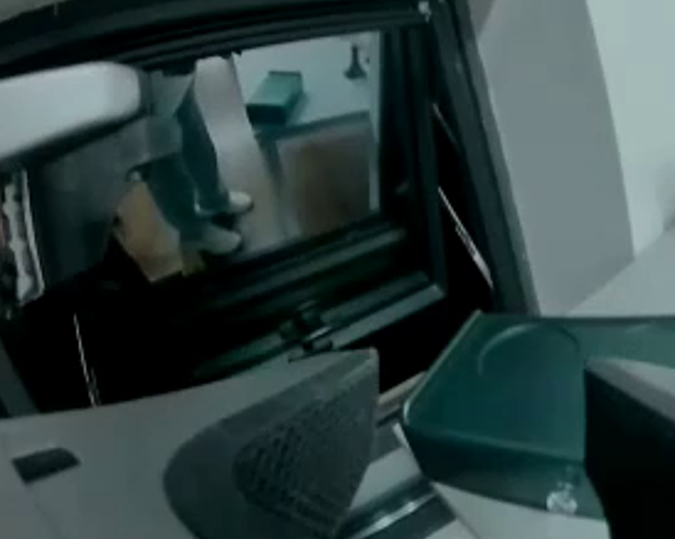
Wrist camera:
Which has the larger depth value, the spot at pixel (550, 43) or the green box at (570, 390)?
That would be the spot at pixel (550, 43).
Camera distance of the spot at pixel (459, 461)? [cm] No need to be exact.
Somewhere near 25 cm.
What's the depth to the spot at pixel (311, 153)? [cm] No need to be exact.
I'd say 160 cm.
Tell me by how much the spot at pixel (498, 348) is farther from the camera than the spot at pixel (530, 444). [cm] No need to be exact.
10 cm more distance.
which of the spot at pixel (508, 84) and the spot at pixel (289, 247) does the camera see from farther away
The spot at pixel (289, 247) is further.
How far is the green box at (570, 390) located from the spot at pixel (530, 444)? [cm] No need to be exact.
Close to 5 cm.
